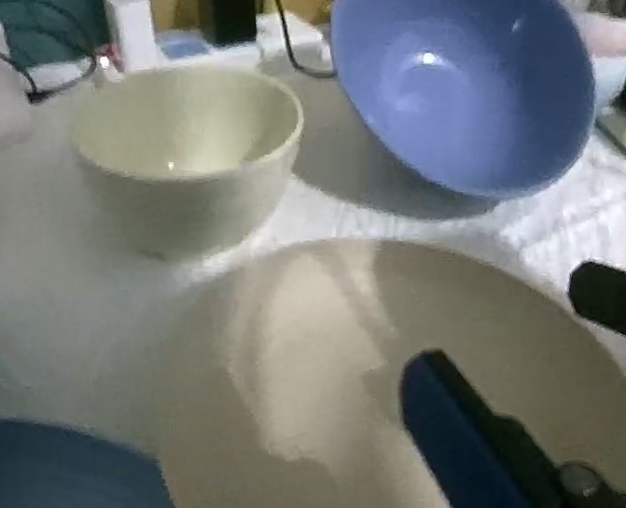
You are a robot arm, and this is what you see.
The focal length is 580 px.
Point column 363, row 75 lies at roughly 12.6 inches from the camera.
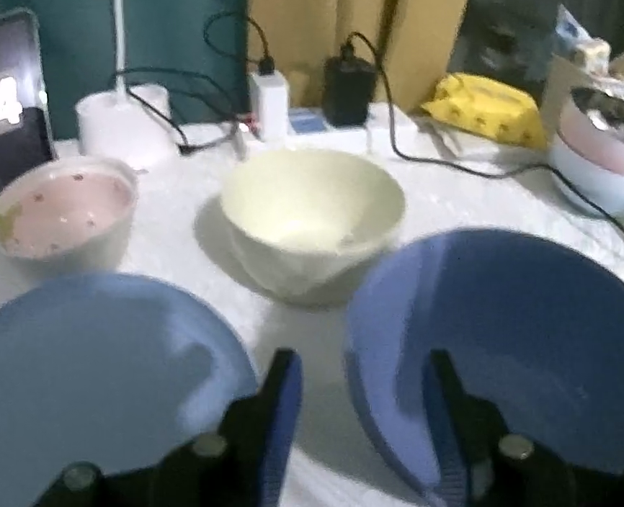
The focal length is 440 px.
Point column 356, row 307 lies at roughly 7.2 inches from the camera.
